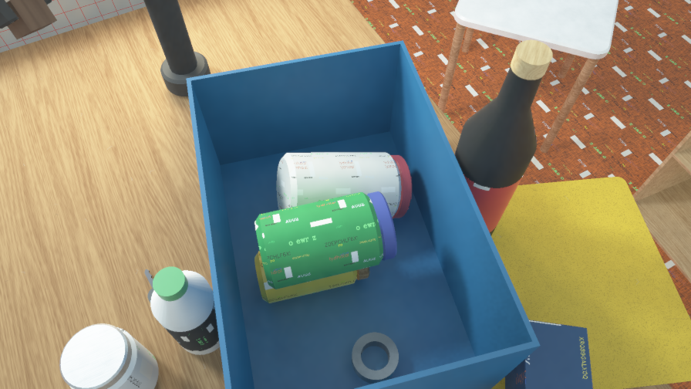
The bottle seen at x=503, y=134 and the jar seen at x=107, y=360: distance?
Options: 43.5 cm | 67.4 cm | 18.1 cm | 28.1 cm
43.5 cm
Report the depth value at the bottle seen at x=503, y=134.
Options: 49.2 cm | 76.8 cm
49.2 cm
Say whether the jar seen at x=107, y=360 is located less than 90 cm from the camera that shot this.
Options: No | Yes
Yes
